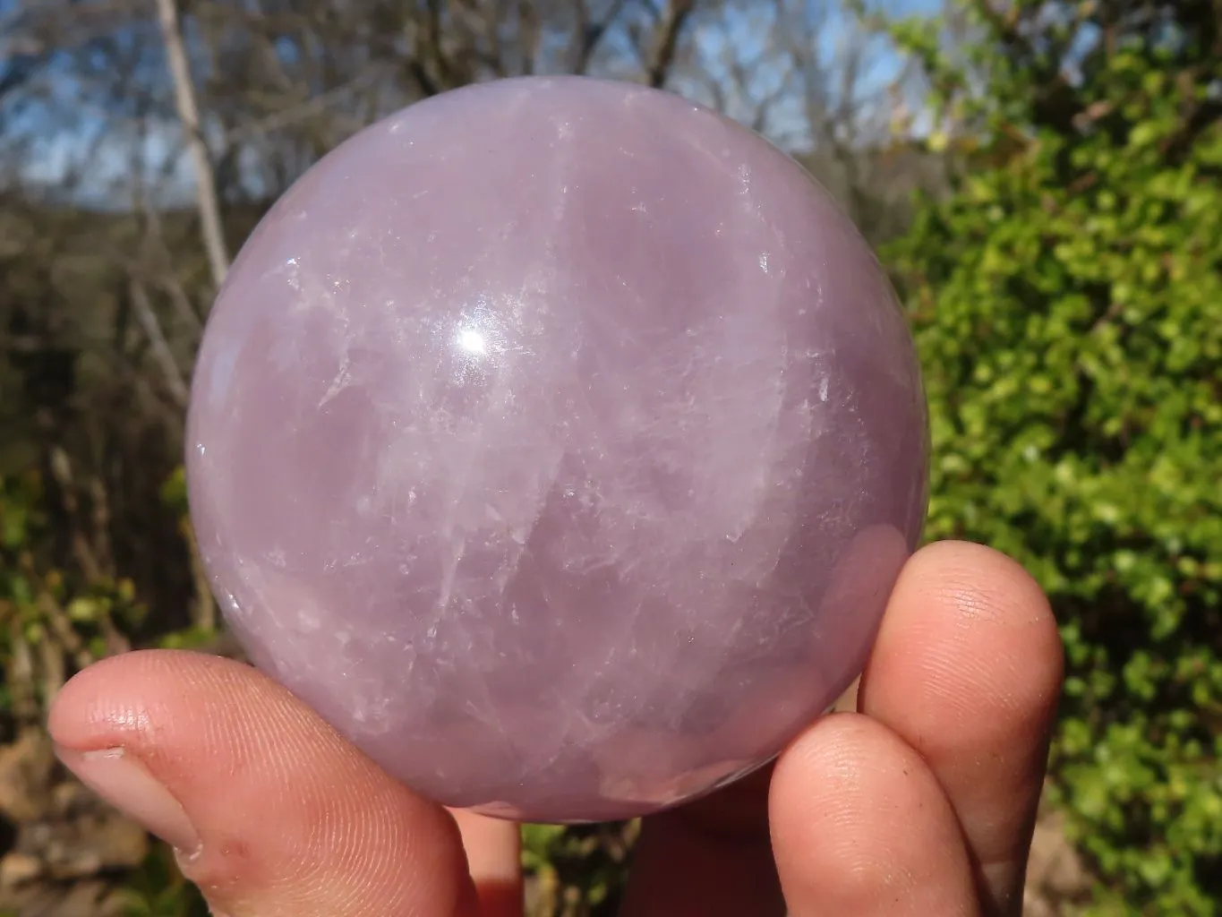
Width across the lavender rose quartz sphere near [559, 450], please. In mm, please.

About 63 mm.

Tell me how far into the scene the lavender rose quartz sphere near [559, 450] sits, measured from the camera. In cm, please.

12 cm, roughly.

